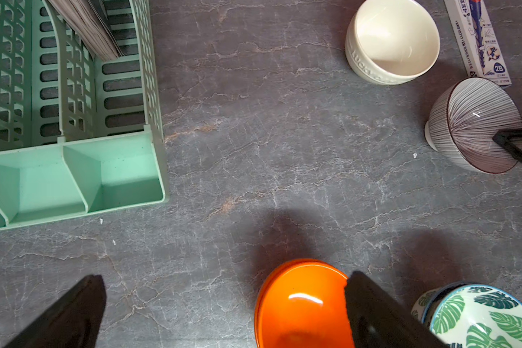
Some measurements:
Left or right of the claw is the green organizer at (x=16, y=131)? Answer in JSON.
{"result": "left"}
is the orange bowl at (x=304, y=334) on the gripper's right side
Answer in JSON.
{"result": true}
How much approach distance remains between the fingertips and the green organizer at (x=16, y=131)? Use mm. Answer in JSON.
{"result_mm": 212}
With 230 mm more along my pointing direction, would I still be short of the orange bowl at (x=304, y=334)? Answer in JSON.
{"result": false}
